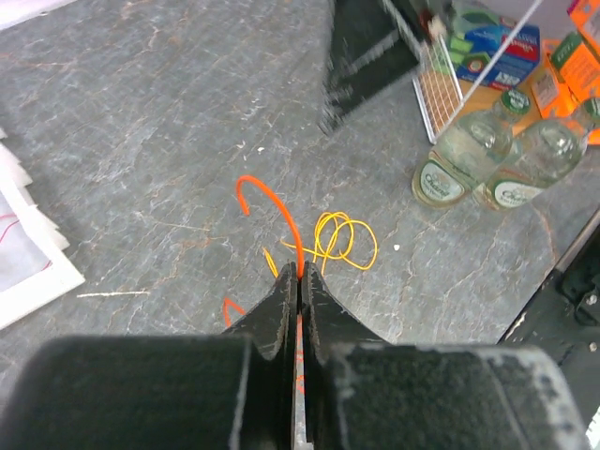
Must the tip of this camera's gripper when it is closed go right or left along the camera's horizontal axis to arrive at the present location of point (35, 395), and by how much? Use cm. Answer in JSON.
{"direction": "left", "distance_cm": 2.1}

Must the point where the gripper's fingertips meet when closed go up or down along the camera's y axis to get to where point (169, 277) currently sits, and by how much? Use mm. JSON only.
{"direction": "down", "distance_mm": 35}

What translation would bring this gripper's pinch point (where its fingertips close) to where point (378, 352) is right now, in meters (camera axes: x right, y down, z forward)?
(0.009, -0.008, -0.115)

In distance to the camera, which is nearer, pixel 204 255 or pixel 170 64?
pixel 204 255

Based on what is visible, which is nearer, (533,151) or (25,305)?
(25,305)

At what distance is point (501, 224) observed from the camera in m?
0.460

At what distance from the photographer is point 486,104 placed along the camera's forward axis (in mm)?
521

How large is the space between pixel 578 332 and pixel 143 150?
54.6cm

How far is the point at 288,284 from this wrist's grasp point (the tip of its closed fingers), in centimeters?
3.2

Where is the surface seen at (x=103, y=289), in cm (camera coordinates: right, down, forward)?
(-20.4, 6.4, 36.9)

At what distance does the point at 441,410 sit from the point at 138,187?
43.9 cm

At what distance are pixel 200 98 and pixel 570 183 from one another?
20.19 inches

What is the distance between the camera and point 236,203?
1.389 feet

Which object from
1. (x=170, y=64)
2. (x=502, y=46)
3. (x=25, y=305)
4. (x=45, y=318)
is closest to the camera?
(x=25, y=305)

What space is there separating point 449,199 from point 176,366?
1.365 feet

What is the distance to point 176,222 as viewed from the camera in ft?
1.329

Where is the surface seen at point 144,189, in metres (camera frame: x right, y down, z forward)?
(-0.183, -0.041, 0.415)

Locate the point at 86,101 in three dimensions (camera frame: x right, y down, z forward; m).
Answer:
(-0.271, -0.154, 0.450)

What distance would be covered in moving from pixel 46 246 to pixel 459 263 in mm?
423

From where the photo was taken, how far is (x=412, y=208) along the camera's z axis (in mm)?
452

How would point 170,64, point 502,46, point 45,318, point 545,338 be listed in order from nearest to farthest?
point 45,318 < point 545,338 < point 502,46 < point 170,64

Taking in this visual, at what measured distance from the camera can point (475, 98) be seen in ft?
1.717

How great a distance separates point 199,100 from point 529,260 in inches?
18.07

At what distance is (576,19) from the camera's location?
0.476 metres

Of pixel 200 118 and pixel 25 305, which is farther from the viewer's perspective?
pixel 200 118

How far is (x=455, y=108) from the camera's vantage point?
46.7 cm

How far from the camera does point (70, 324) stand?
352 mm
